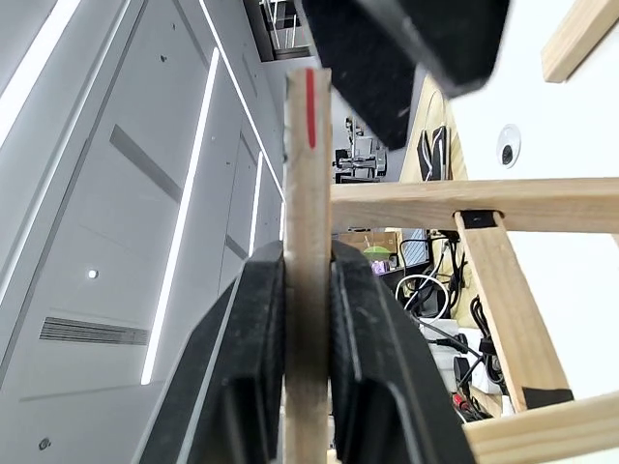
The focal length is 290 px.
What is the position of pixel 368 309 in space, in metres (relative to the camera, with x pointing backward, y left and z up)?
(-0.063, -0.013, -0.015)

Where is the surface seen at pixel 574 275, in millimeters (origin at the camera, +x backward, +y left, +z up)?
(-282, -257, -34)

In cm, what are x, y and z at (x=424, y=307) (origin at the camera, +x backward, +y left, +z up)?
(-74.8, -29.7, -17.4)

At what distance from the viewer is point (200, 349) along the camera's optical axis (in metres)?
0.057

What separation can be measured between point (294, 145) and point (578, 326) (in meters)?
0.348

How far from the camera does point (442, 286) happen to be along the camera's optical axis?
2.197ft

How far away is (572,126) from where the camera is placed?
0.919ft

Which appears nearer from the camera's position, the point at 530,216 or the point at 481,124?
the point at 530,216

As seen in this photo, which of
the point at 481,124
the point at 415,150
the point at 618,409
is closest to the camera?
the point at 618,409

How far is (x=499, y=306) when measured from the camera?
0.161 metres

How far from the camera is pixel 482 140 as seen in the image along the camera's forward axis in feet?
1.534

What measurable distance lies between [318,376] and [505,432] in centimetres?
9.4

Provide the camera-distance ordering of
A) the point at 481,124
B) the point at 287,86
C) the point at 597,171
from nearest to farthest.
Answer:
the point at 287,86 < the point at 597,171 < the point at 481,124

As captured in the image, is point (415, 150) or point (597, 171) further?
point (415, 150)

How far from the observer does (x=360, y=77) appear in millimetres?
89

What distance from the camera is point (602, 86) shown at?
0.242m

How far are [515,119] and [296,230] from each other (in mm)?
431

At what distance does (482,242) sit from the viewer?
0.185 meters

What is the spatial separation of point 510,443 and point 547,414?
0.020 m

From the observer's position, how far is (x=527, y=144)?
352mm

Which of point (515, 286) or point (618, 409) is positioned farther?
point (515, 286)

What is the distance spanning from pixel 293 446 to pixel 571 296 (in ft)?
1.096

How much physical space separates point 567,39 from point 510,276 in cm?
25.3
